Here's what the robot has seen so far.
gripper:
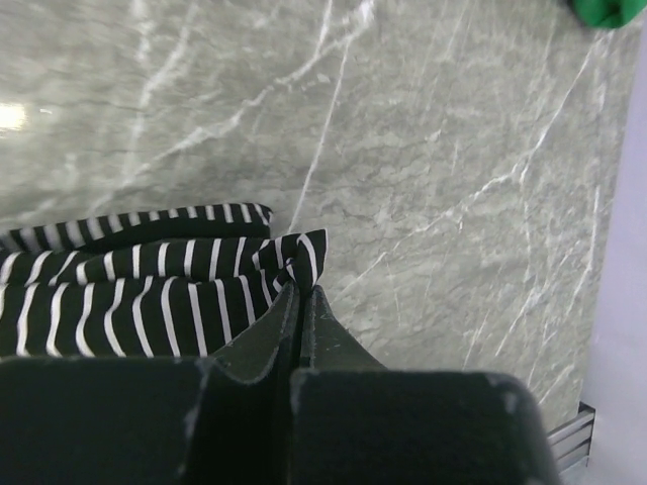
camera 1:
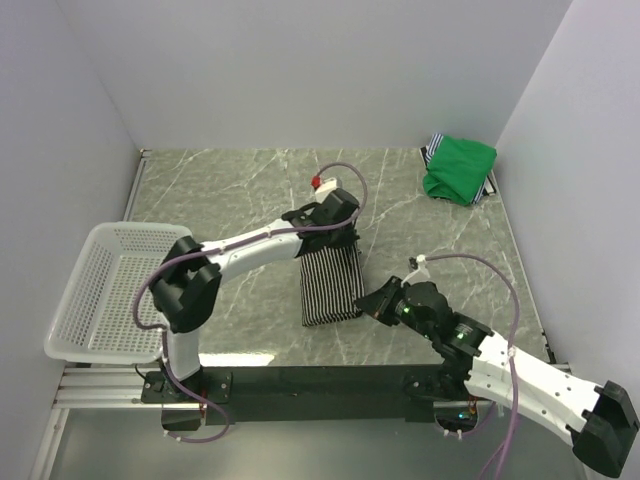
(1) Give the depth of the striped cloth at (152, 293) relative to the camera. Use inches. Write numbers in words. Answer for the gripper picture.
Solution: Eight inches.
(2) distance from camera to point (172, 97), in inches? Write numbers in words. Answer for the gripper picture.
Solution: Eight inches.
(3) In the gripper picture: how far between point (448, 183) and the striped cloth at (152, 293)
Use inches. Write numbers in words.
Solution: Ten inches.
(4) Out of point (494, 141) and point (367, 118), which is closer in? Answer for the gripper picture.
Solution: Point (367, 118).
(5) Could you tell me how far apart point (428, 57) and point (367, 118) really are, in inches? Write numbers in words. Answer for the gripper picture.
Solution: Three inches.
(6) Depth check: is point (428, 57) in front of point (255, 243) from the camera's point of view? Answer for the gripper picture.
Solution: No.
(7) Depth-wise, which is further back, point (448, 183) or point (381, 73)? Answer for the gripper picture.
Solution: Point (448, 183).
